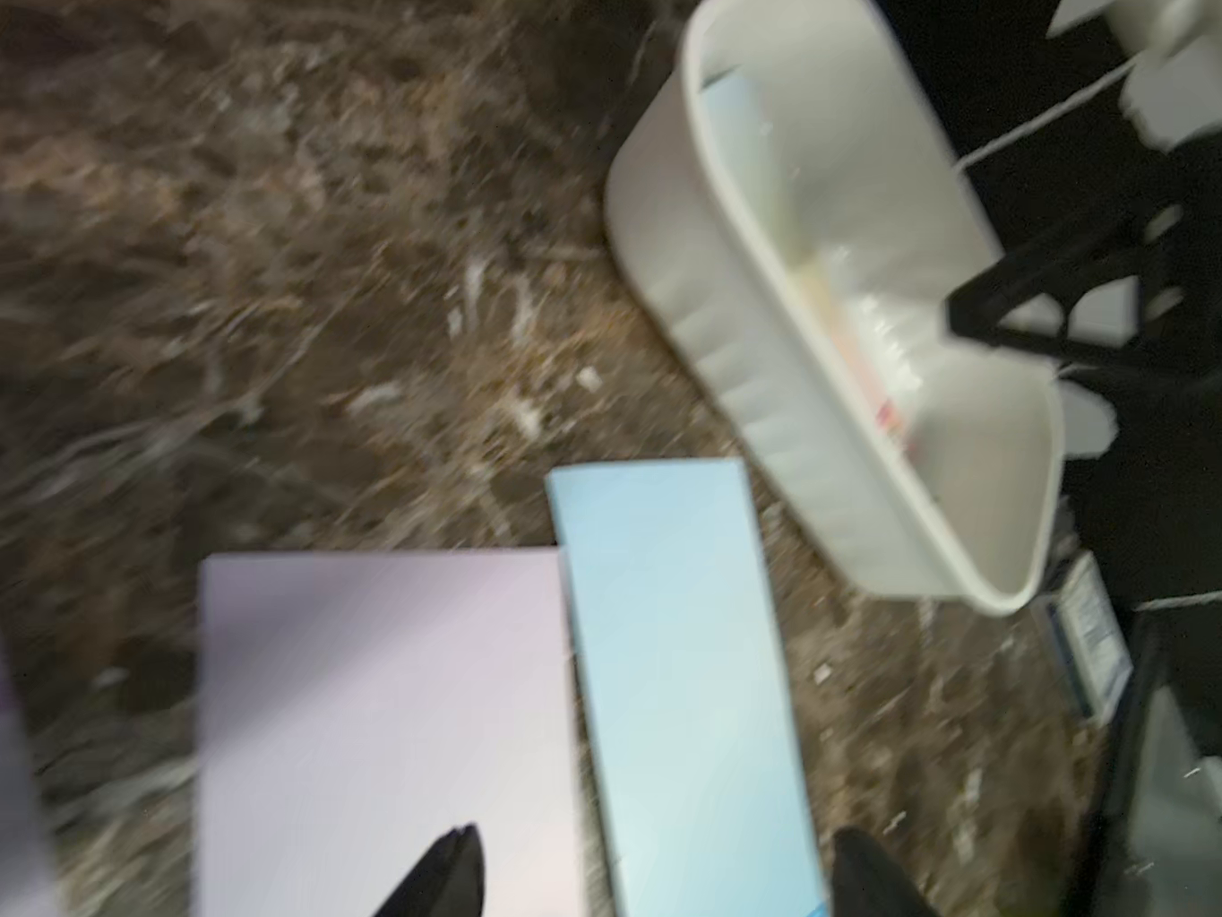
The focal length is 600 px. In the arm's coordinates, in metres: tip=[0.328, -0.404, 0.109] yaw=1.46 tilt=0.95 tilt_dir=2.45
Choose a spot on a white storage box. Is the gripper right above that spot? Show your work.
White storage box: at (736, 383)
Where the gripper would land: (442, 790)
Gap right in the image ≈ 0.095 m
Gap up in the image ≈ 0.134 m
Image right, in the arm's axes = (cos(yaw), sin(yaw)) = (cos(1.46), sin(1.46)) = (0.111, 0.994)
Image up, in the arm's axes = (-sin(yaw), cos(yaw)) = (-0.994, 0.111)
Move = gap right × image right + gap up × image up = 0.095 × (0.111, 0.994) + 0.134 × (-0.994, 0.111) = (-0.123, 0.109) m
Goal = tip + move = (0.328, -0.404) + (-0.123, 0.109) = (0.205, -0.295) m
Length of the move = √((-0.123)² + 0.109²) = 0.164 m
Lined up (within 0.02 m)? 0.164 ≥ 0.02, so no
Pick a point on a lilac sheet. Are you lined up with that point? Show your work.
Lilac sheet: at (374, 716)
Where the gripper would land: (442, 790)
Gap right in the image ≈ -0.019 m
Gap up in the image ≈ 0.019 m
Image right, in the arm's axes = (cos(yaw), sin(yaw)) = (cos(1.46), sin(1.46)) = (0.111, 0.994)
Image up, in the arm's axes = (-sin(yaw), cos(yaw)) = (-0.994, 0.111)
Move = gap right × image right + gap up × image up = -0.019 × (0.111, 0.994) + 0.019 × (-0.994, 0.111) = (-0.021, -0.017) m
Goal = tip + move = (0.328, -0.404) + (-0.021, -0.017) = (0.307, -0.421) m
Length of the move = √((-0.021)² + (-0.017)²) = 0.027 m
Lined up (within 0.02 m)? 0.027 ≥ 0.02, so no
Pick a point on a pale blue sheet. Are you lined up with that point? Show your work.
Pale blue sheet: at (681, 698)
Where the gripper would land: (442, 790)
Gap right in the image ≈ 0.085 m
Gap up in the image ≈ 0.024 m
Image right, in the arm's axes = (cos(yaw), sin(yaw)) = (cos(1.46), sin(1.46)) = (0.111, 0.994)
Image up, in the arm's axes = (-sin(yaw), cos(yaw)) = (-0.994, 0.111)
Move = gap right × image right + gap up × image up = 0.085 × (0.111, 0.994) + 0.024 × (-0.994, 0.111) = (-0.014, 0.087) m
Goal = tip + move = (0.328, -0.404) + (-0.014, 0.087) = (0.314, -0.317) m
Length of the move = √((-0.014)² + 0.087²) = 0.088 m
Lined up (within 0.02 m)? 0.088 ≥ 0.02, so no
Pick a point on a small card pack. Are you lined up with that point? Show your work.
Small card pack: at (1085, 635)
Where the gripper would land: (442, 790)
Gap right in the image ≈ 0.433 m
Gap up in the image ≈ 0.062 m
Image right, in the arm's axes = (cos(yaw), sin(yaw)) = (cos(1.46), sin(1.46)) = (0.111, 0.994)
Image up, in the arm's axes = (-sin(yaw), cos(yaw)) = (-0.994, 0.111)
Move = gap right × image right + gap up × image up = 0.433 × (0.111, 0.994) + 0.062 × (-0.994, 0.111) = (-0.014, 0.437) m
Goal = tip + move = (0.328, -0.404) + (-0.014, 0.437) = (0.314, 0.033) m
Length of the move = √((-0.014)² + 0.437²) = 0.437 m
Lined up (within 0.02 m)? 0.437 ≥ 0.02, so no
